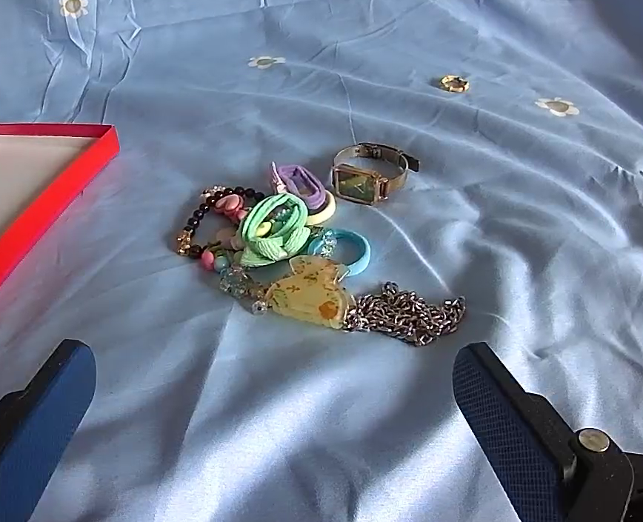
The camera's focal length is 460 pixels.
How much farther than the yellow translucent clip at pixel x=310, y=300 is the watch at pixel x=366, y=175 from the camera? 8.2 cm
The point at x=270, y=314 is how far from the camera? 23.5 cm
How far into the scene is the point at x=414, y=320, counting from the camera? 22.2 cm
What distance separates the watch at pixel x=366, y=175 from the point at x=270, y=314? 12.1 cm
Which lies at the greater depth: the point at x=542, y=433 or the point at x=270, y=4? the point at x=270, y=4
